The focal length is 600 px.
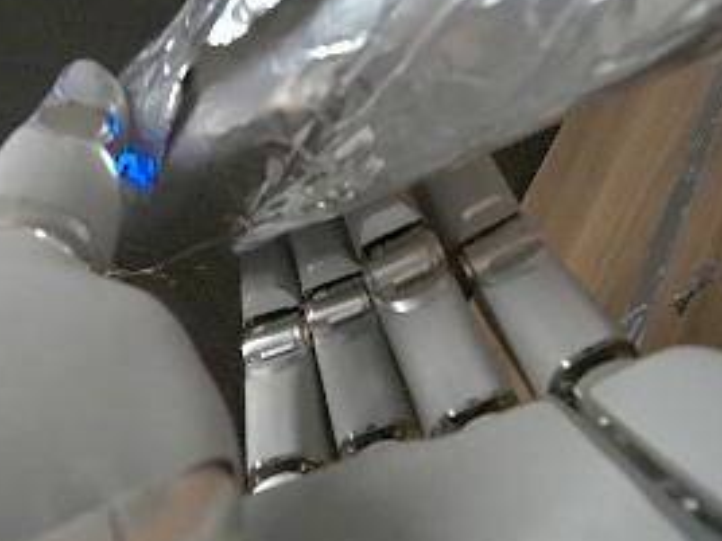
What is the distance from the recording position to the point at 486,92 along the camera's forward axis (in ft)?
0.262

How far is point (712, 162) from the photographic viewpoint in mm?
286

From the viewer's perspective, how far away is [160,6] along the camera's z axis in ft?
1.888

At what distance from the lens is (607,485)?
0.064 meters

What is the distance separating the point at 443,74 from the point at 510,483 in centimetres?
4.6

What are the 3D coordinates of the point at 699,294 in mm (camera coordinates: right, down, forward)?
(119, 8, 232)

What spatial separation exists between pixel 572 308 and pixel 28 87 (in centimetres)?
54.2

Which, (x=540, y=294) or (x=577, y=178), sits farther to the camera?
(x=577, y=178)

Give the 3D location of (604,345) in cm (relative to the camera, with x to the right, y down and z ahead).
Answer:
(3.3, 1.0, 8.6)

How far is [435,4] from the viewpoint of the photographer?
7.5 centimetres

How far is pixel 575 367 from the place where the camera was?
84 mm

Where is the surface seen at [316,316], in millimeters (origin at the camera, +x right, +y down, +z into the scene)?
(-9, 8, 108)

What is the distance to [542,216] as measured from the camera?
1.610ft

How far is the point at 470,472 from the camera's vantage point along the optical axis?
2.66 inches

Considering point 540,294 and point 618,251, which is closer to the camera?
point 540,294

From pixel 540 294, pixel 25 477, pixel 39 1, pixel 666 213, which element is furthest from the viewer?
pixel 39 1

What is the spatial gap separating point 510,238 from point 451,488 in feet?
0.156

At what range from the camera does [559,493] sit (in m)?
0.064

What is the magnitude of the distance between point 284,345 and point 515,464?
5.1 centimetres

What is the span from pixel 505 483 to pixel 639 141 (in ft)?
1.215

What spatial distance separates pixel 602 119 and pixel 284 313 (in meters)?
0.461

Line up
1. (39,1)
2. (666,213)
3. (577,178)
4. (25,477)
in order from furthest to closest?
(39,1) → (577,178) → (666,213) → (25,477)

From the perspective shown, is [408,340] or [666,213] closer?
[408,340]
